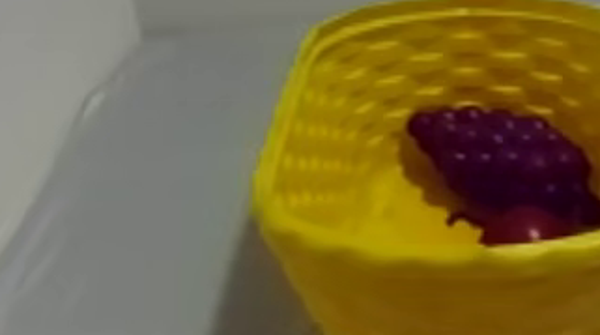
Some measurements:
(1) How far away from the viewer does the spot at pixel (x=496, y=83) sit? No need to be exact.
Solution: It's roughly 45cm from the lens.
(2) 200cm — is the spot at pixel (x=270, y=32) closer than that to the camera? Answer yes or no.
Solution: Yes
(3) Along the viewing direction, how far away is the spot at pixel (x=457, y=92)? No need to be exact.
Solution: Estimated at 46cm.
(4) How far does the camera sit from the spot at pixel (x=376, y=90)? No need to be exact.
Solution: The depth is 45cm.
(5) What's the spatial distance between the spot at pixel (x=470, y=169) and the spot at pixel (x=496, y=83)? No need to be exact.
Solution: It's about 7cm.
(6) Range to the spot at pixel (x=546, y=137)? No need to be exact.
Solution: It's 41cm away.
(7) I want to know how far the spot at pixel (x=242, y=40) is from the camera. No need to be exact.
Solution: 73cm or so.
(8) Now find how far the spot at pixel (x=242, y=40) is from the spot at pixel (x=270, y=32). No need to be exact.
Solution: Approximately 3cm.
